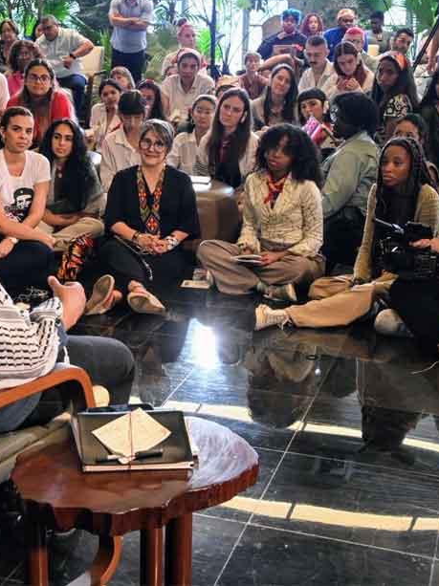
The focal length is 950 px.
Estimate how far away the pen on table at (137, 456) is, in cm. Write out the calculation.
Edges: (103, 459), (163, 454)
Physical size: about 12.4 cm
Size in pixels = sqrt((163 - 103)^2 + (459 - 454)^2) = 60 px
Distance from the camera = focal length * physical size / size in pixels = 950 * 12.4 / 60 = 196.3 cm
